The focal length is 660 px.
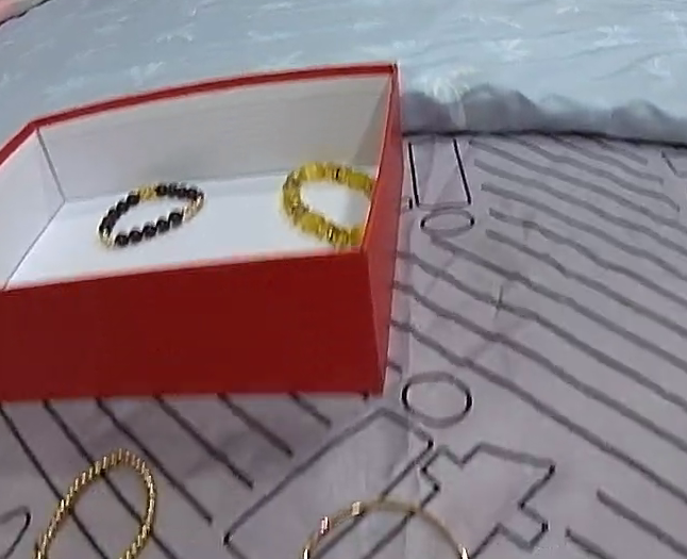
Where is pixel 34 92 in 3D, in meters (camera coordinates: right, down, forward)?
(-0.259, -0.173, 0.507)

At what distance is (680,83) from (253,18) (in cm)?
35.4

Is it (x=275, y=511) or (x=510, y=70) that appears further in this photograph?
(x=510, y=70)

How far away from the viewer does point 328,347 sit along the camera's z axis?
0.758ft

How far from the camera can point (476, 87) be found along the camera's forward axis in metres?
0.385

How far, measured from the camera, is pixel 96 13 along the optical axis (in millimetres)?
702

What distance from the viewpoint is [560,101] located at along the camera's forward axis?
378mm

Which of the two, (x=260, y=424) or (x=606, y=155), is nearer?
(x=260, y=424)

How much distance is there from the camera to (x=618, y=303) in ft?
0.877

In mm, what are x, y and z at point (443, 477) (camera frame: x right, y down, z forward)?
(34, 66, 211)

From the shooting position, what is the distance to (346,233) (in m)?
0.320

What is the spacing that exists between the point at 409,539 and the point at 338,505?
0.027m

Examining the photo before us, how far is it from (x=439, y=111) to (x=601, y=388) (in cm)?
21.6

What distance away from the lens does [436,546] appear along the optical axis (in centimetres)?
19.1

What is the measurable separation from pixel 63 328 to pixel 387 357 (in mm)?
126

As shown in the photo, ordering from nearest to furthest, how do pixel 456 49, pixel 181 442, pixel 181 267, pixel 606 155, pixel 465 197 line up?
pixel 181 267 < pixel 181 442 < pixel 465 197 < pixel 606 155 < pixel 456 49

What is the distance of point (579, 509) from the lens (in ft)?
0.636

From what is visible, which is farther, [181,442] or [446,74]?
[446,74]

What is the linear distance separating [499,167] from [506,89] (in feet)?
0.179

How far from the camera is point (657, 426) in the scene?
0.215m

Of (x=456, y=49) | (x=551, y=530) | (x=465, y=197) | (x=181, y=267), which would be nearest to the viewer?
(x=551, y=530)

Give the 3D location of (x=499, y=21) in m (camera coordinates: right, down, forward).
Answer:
(0.117, -0.212, 0.492)

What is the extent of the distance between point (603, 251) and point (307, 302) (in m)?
0.157
